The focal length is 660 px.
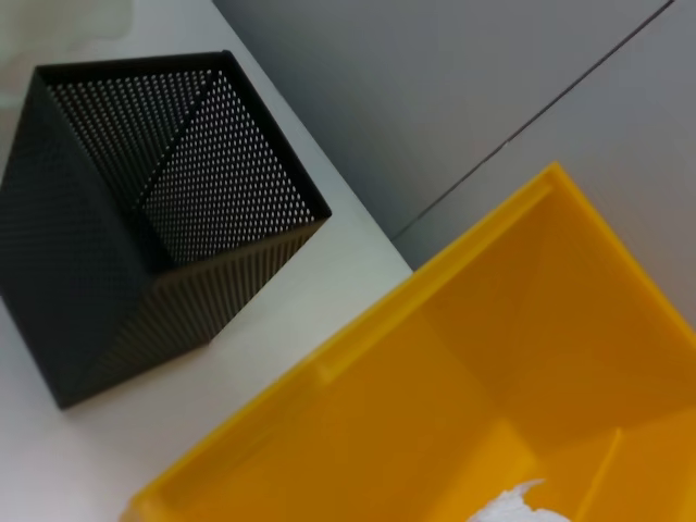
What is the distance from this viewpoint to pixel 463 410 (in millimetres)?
359

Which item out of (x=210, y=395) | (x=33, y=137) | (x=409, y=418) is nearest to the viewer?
(x=33, y=137)

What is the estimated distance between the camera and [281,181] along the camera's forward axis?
0.781 ft

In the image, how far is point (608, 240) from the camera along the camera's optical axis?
307 mm

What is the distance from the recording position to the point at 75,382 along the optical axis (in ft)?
0.77

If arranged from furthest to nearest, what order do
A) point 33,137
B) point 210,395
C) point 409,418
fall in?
1. point 409,418
2. point 210,395
3. point 33,137

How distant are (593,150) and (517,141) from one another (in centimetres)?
4.3

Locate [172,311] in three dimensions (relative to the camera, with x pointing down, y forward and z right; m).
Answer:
(0.016, 0.214, -0.059)

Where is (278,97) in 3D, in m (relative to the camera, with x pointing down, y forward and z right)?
(-0.102, 0.406, -0.047)

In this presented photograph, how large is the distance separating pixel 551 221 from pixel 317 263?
12.4 centimetres

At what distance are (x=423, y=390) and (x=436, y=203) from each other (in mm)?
131

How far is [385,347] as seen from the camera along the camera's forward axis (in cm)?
34.7

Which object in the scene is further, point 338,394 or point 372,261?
point 372,261

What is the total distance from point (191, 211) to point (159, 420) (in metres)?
0.09

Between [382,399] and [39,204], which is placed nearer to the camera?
[39,204]

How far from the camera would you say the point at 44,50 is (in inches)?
11.84

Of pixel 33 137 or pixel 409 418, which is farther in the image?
pixel 409 418

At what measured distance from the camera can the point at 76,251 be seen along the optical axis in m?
0.20

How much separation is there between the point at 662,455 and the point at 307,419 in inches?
6.40

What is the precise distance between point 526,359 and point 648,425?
0.07 m

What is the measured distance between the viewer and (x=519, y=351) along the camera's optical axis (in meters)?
0.36

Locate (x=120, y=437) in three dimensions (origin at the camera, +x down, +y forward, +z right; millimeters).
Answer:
(68, 259, -91)

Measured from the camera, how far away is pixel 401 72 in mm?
400
